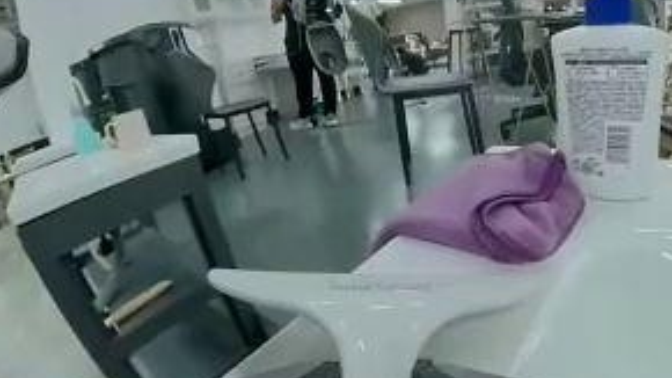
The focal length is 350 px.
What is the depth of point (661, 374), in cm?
10.3
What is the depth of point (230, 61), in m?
3.204
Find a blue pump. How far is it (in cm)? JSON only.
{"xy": [608, 5], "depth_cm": 17.9}
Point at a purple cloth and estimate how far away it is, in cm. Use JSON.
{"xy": [494, 214], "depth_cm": 19.1}
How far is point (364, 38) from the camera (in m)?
1.290
